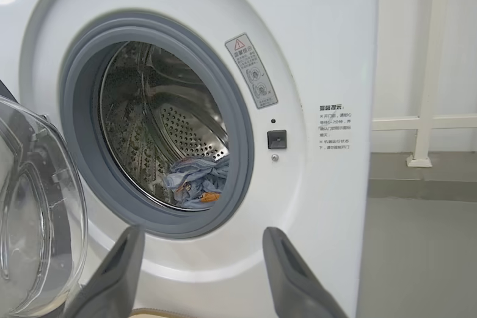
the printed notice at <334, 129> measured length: 0.045 m
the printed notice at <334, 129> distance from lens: 0.298 m
